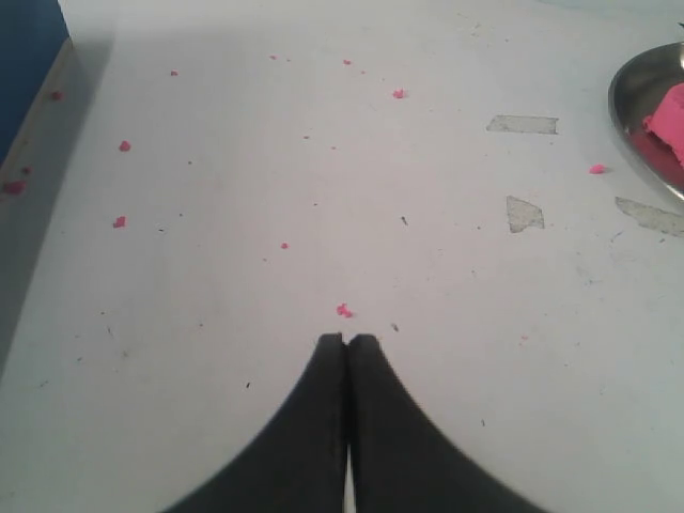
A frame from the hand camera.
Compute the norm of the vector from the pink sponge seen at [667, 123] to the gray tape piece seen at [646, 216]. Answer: 5.8 cm
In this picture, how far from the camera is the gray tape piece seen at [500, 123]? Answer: 36.9 cm
